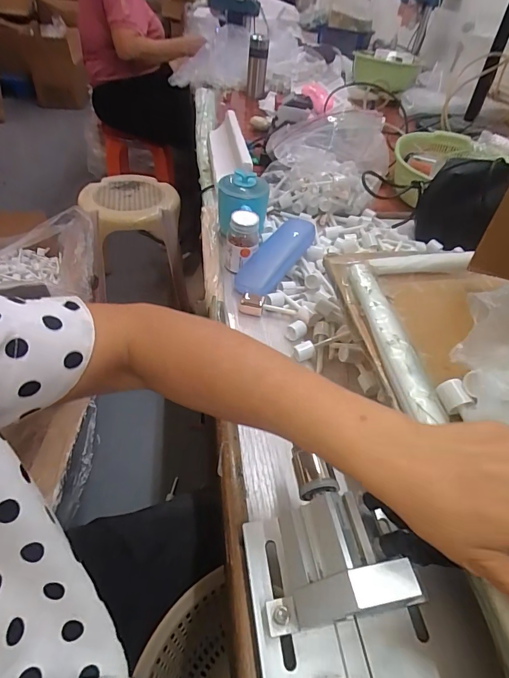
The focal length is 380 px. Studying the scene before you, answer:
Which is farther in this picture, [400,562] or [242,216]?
[242,216]

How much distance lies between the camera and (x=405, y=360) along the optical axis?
1.036 ft

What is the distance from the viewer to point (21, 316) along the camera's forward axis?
0.696 feet

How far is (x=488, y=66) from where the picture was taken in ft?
3.638

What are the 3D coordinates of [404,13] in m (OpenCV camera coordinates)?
(0.620, -1.350, 1.580)

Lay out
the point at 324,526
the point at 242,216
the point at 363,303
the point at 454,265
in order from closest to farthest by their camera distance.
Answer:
the point at 324,526
the point at 363,303
the point at 454,265
the point at 242,216

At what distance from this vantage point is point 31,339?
208mm

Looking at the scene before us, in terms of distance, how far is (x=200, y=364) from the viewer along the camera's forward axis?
0.794 ft

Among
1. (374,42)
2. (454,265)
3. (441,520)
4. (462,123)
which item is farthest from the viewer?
(374,42)

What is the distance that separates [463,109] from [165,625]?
153.6 centimetres

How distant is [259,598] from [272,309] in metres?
0.324

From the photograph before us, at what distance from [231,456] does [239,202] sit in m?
0.372

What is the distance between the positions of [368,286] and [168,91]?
1.597m

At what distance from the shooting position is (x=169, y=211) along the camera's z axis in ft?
4.190

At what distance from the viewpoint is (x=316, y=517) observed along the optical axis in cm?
25.2

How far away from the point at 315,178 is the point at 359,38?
1.609 meters

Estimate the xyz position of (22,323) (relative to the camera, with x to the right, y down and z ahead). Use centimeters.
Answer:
(-12.7, -0.9, 20.9)

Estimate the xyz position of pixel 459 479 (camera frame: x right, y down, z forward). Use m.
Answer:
(0.102, 0.070, 0.190)

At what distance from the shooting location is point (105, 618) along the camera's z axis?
21.3 cm

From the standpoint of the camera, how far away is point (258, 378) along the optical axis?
23.0 cm

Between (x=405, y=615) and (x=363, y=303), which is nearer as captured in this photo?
(x=405, y=615)

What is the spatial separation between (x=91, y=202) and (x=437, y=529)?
1335 mm
